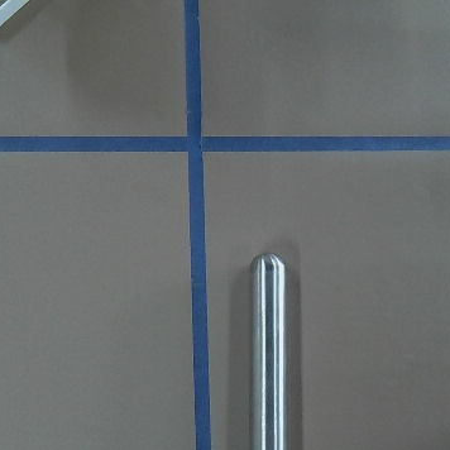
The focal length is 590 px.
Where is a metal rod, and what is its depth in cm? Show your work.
Position in the image: (267, 417)
Endpoints: (252, 392), (285, 392)
Apparent span = 285 - 252 = 33 px
True span ≈ 2.1 cm
Distance from the camera = focal length × true span / apparent span = 590 × 2.1 / 33 = 37.5 cm
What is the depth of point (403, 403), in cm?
39.9
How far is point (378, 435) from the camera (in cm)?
39.6
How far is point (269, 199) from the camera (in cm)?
39.1
